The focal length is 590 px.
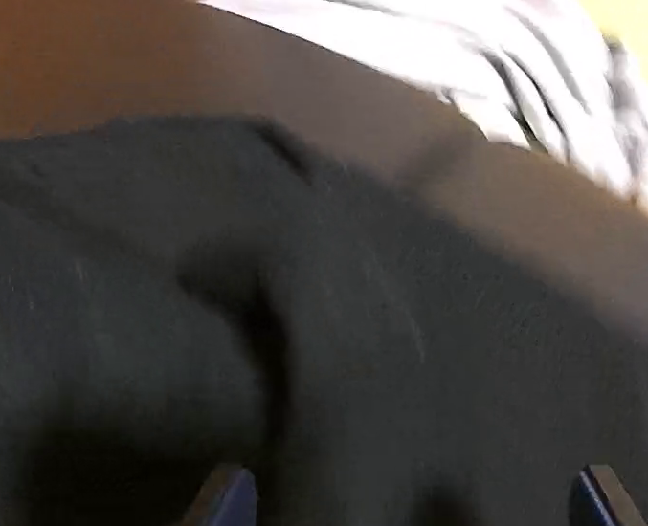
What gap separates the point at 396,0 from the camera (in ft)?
2.305

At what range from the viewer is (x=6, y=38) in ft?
1.436

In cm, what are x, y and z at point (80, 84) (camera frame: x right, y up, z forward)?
(-17.5, 12.8, 38.5)

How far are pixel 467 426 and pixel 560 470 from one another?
37 mm

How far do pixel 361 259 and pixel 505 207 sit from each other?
5.42 inches

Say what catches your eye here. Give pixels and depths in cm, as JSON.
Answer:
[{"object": "pale grey garment", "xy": [412, 28], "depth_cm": 66.9}]

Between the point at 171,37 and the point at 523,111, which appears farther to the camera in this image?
the point at 523,111

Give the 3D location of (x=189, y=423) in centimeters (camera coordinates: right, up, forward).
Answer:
(-4.4, -5.0, 18.3)

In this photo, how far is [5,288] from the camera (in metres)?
0.197

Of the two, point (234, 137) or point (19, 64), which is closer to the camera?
point (234, 137)

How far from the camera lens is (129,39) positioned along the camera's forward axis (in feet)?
1.459

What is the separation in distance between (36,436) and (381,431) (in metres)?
0.113

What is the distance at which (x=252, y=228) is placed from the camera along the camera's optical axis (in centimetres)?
24.9

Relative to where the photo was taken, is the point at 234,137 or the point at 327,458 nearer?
the point at 327,458

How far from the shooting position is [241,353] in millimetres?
203

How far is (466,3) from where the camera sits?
27.84 inches

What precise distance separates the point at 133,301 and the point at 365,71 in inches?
12.06

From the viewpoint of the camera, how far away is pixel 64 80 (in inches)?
15.26
